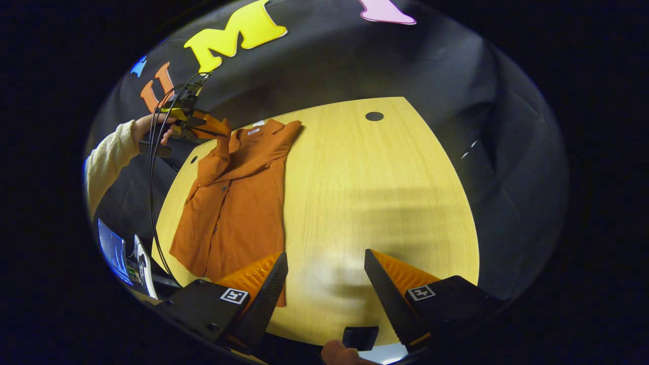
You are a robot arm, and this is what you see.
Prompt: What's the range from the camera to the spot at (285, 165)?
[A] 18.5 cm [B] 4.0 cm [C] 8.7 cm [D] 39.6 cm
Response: D

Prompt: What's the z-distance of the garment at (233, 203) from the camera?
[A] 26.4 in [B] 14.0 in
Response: B

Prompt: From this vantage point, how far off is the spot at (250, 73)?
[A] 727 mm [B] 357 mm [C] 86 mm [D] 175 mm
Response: B

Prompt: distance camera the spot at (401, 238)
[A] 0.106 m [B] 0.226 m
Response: B

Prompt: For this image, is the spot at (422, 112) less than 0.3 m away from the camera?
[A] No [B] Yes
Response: A

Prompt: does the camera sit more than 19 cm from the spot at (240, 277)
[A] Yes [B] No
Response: B

